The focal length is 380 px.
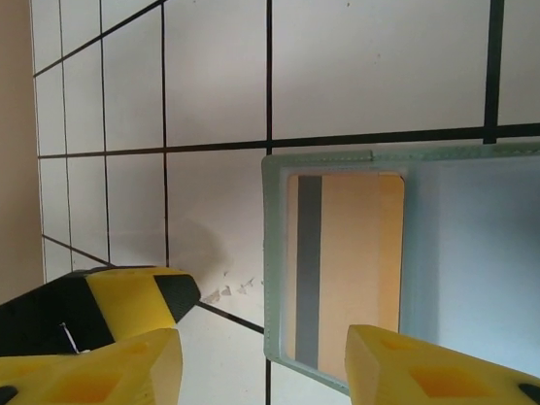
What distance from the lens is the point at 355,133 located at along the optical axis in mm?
160

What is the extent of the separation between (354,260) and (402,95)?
0.217 ft

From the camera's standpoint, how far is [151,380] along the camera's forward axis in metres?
0.070

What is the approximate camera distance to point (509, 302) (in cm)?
11.8

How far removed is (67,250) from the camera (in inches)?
16.41

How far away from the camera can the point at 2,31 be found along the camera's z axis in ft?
1.599

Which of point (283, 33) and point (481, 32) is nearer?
point (481, 32)

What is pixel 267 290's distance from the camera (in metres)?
0.200

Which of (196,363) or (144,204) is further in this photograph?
(144,204)

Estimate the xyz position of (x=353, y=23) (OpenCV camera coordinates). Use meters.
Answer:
(0.034, -0.073, 0.158)

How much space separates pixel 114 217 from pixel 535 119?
0.301m

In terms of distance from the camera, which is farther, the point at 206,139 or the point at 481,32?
the point at 206,139

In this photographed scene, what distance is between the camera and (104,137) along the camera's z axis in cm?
33.1

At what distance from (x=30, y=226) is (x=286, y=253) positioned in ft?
1.555

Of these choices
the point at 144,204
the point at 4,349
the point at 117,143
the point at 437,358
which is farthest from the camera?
the point at 117,143

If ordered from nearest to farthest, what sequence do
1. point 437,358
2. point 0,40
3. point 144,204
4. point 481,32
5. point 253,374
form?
point 437,358
point 481,32
point 253,374
point 144,204
point 0,40

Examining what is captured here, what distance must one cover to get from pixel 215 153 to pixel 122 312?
102mm

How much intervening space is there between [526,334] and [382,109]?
0.295ft

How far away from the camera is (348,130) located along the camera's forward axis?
0.533ft

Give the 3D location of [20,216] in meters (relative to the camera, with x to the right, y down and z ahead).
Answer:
(-0.342, 0.019, 0.509)

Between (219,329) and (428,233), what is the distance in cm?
14.7

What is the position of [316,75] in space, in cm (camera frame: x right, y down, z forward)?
(2.0, -5.7, 17.2)

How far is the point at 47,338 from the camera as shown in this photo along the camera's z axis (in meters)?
0.188
